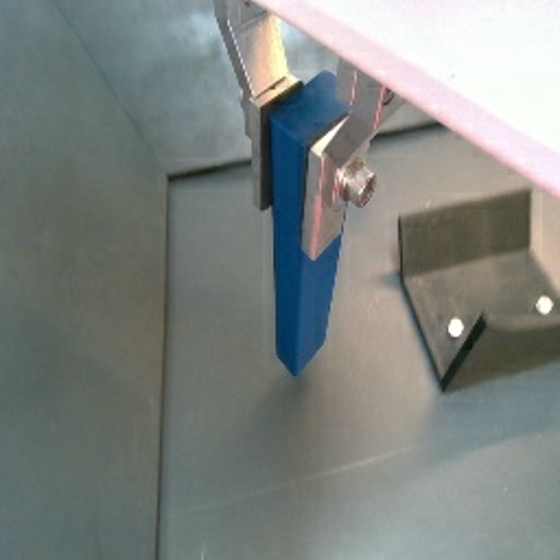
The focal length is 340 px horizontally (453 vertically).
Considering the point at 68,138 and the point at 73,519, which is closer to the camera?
the point at 73,519

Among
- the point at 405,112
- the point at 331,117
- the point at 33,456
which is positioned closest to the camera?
the point at 331,117

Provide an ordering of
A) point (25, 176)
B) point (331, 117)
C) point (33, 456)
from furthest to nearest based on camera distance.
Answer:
point (25, 176), point (33, 456), point (331, 117)

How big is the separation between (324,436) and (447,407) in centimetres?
9.1

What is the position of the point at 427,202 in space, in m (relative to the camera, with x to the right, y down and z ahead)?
(0.154, -0.060, 0.341)

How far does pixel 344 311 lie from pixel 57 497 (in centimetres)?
21.7

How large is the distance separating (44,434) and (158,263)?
0.467 feet

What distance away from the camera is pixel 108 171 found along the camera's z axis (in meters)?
0.30

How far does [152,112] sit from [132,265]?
14.5 centimetres

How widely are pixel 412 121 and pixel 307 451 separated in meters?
0.30

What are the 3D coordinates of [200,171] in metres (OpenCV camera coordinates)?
(-0.081, -0.092, 0.377)

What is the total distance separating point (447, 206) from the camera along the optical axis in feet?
0.95

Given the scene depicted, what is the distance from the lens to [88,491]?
0.636 feet

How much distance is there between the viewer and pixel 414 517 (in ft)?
0.71

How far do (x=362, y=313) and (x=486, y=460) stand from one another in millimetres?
115

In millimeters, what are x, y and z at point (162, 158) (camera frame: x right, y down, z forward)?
(-118, -99, 364)

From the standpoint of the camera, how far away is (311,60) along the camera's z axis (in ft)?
1.20

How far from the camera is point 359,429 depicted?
0.802 feet

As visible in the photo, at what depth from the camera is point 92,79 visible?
334mm

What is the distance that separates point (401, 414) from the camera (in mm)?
248

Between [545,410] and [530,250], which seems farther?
[530,250]

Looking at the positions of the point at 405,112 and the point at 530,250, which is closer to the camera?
the point at 530,250

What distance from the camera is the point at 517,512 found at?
0.22 metres
